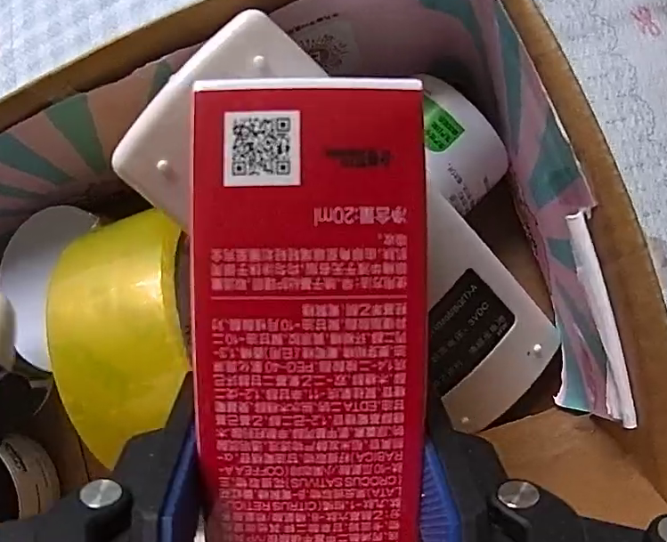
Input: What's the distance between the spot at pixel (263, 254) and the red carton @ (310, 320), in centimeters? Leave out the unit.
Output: 1.4
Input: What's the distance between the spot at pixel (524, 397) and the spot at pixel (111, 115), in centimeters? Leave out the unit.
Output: 18.0
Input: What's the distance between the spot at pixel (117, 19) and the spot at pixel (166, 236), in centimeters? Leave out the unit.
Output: 17.8
